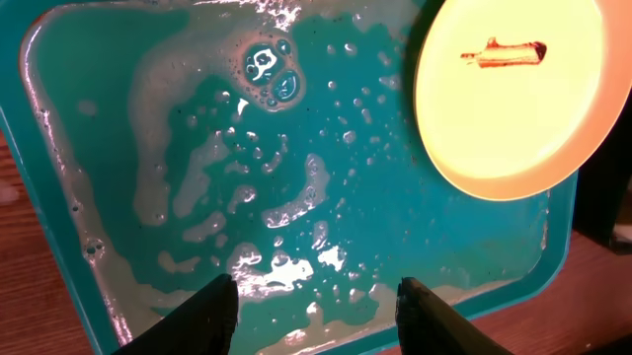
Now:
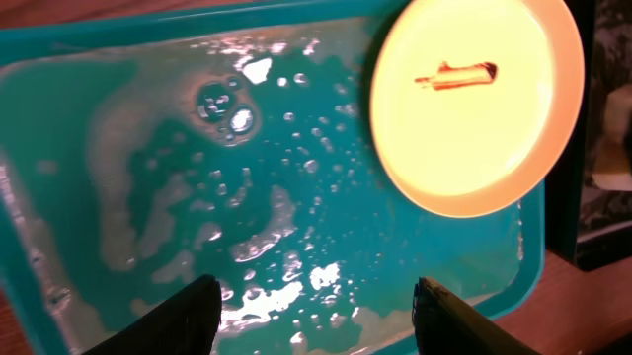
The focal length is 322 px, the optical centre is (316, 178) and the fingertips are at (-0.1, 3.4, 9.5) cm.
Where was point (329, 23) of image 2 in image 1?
out of view
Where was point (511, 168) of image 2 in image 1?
[546, 155]
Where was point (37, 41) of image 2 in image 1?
out of view
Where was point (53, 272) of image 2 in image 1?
[90, 224]
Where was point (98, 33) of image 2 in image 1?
out of view
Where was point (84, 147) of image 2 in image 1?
[127, 96]
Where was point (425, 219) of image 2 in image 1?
[455, 199]
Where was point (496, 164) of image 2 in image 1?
[532, 149]
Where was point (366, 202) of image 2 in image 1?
[399, 178]
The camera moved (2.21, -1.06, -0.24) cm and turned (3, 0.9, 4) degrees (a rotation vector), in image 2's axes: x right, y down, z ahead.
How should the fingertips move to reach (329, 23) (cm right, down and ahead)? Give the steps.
In image 1: out of view, so can't triangulate
Estimated depth: about 22.3 cm
Right of the camera = (x - centre x) * depth / focal length = (329 - 316) * 22.3 / 322 = 0.9 cm
Down from the camera = (y - centre y) * depth / focal length = (23 - 178) * 22.3 / 322 = -10.7 cm
Offset = (right, down, depth) - fingertips = (0.9, -10.7, 22.3) - (-0.1, 3.4, 9.5) = (1.0, -14.1, 12.8) cm
Between the fingers? no
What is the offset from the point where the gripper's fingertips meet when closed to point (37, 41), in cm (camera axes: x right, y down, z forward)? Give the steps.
In image 1: out of view, so can't triangulate
Estimated depth: about 17.1 cm
Right of the camera: about -15.1 cm
Down from the camera: about -7.4 cm
Offset = (right, down, depth) - fingertips = (-15.1, -7.4, 17.1) - (-0.1, 3.4, 9.5) = (-15.0, -10.8, 7.6) cm
Between the fingers? no
